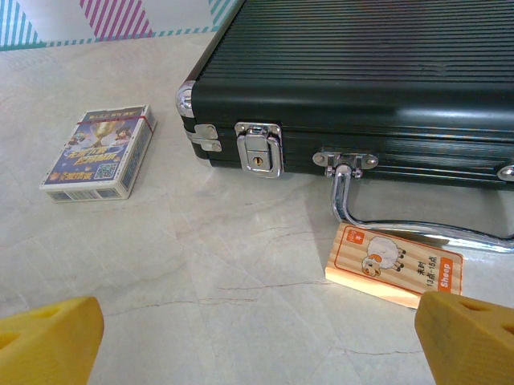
Query: If the camera had to face the black ribbed case at (361,79) squarely, which way would it rotate, left or right?
(A) right
(B) left
Result: (A)
Query: Which side of the image centre has room free of the small card box at (101,152), left or right?
(A) right
(B) left
Result: (A)
